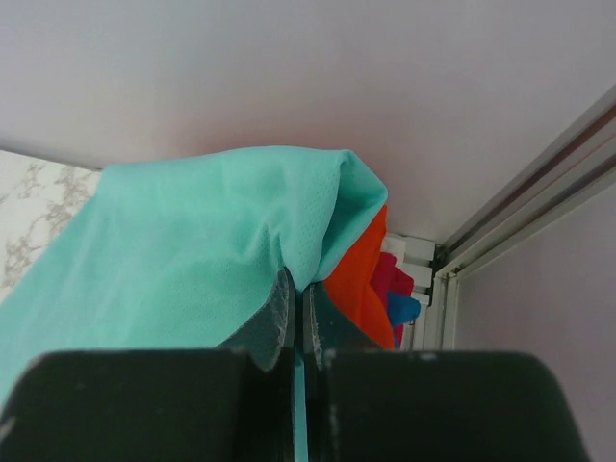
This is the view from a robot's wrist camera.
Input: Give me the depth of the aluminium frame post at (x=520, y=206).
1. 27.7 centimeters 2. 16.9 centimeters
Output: 1
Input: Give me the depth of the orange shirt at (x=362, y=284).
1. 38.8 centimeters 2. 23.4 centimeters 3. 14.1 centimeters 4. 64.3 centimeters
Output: 2
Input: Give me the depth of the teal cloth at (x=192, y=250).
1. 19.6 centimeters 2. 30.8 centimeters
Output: 1
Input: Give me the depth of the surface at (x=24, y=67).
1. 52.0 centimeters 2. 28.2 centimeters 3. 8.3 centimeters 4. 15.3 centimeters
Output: 2
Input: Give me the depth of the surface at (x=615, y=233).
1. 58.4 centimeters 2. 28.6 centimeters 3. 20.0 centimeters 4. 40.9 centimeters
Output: 3
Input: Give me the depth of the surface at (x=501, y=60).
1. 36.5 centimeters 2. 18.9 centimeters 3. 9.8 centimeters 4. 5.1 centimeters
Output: 2
